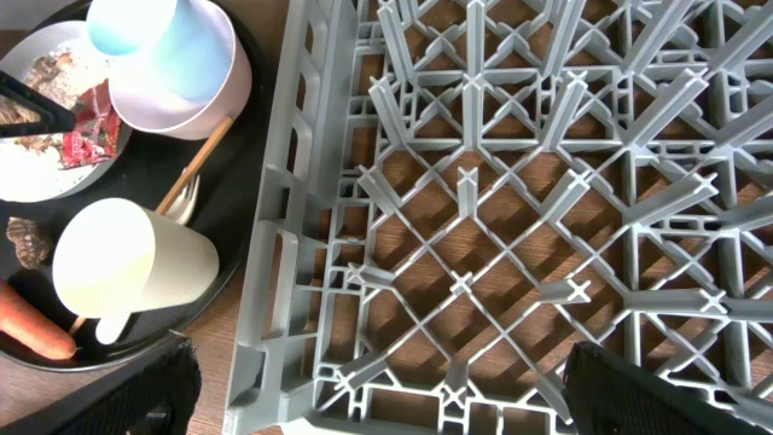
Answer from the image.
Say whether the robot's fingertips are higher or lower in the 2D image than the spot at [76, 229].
The robot's fingertips are lower in the 2D image.
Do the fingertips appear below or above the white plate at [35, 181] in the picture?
In the picture, the fingertips are below the white plate at [35, 181].
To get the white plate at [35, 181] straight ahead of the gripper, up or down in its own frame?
Shift down.
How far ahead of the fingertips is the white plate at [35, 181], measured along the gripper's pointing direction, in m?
0.284 meters along the approach axis.
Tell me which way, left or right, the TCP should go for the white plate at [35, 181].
Left, no doubt.
